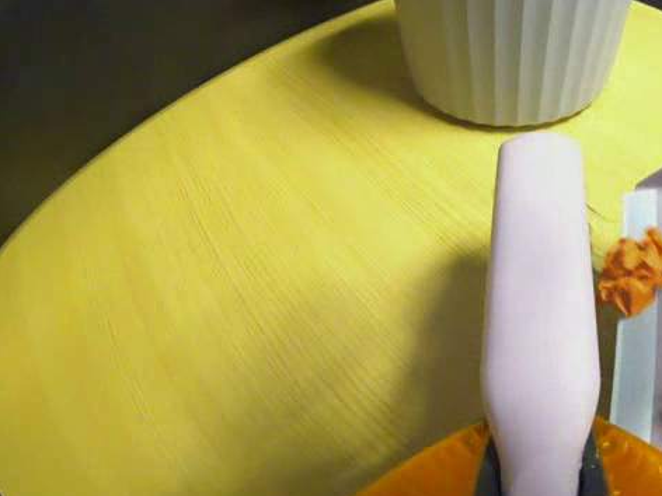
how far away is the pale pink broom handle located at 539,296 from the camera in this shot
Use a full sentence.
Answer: Relative to the camera, the pale pink broom handle located at 539,296 sits at a depth of 111 millimeters.
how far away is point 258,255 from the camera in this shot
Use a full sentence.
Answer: Relative to the camera, point 258,255 sits at a depth of 330 millimeters.
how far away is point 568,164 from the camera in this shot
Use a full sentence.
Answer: Relative to the camera, point 568,164 sits at a depth of 131 millimeters.
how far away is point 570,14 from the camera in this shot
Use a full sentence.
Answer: Relative to the camera, point 570,14 sits at a depth of 219 millimeters.
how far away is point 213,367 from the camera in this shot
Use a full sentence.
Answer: Relative to the camera, point 213,367 sits at a depth of 297 millimeters.
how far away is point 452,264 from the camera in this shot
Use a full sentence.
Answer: Relative to the camera, point 452,264 sits at a depth of 272 millimeters.
